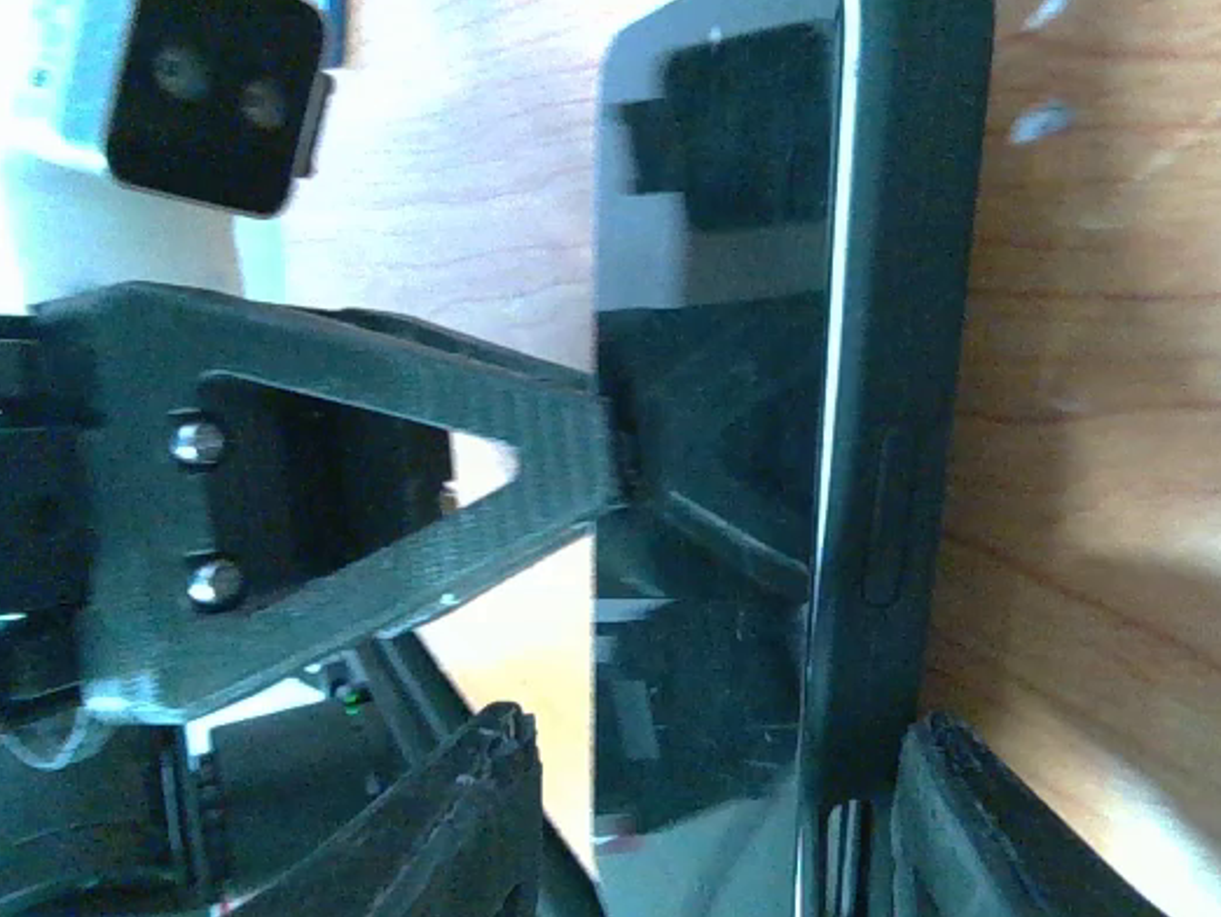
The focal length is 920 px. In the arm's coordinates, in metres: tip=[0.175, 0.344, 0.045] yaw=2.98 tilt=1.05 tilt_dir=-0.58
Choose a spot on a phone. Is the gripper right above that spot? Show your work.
Phone: pixel (796, 106)
Spot straight below the gripper: (762, 731)
Offset right in the image ≈ 0.006 m
Offset up in the image ≈ 0.064 m
Image right, in the arm's axes = (cos(yaw), sin(yaw)) = (cos(2.98), sin(2.98)) = (-0.987, 0.161)
Image up, in the arm's axes = (-sin(yaw), cos(yaw)) = (-0.161, -0.987)
Move = offset right × image right + offset up × image up = 0.006 × (-0.987, 0.161) + 0.064 × (-0.161, -0.987) = (-0.016, -0.062) m
New position = tip + move = (0.175, 0.344) + (-0.016, -0.062) = (0.159, 0.282) m
Length of the move = √((-0.016)² + (-0.062)²) = 0.064 m
Lined up (within 0.02 m)? 0.064 ≥ 0.02, so no
